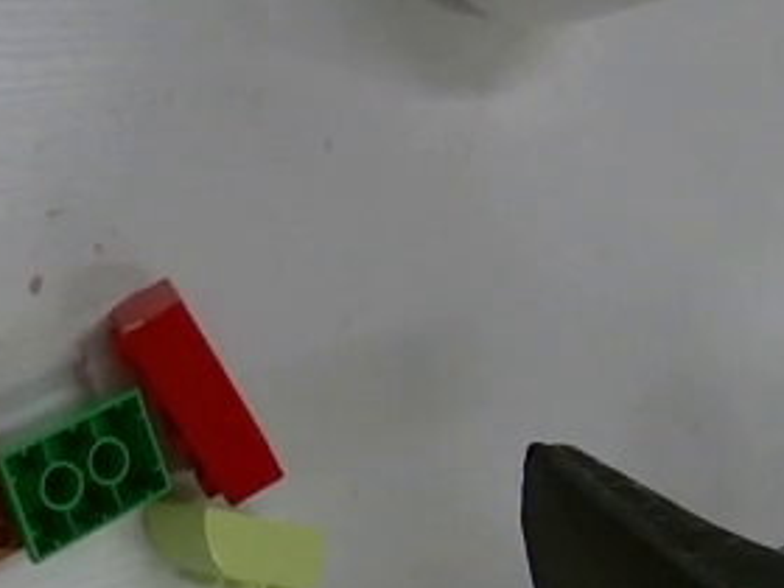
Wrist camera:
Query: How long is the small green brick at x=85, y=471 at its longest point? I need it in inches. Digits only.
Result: 1.8
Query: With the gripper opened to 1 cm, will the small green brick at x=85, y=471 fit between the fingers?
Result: No
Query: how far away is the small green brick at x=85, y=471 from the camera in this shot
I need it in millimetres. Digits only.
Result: 304
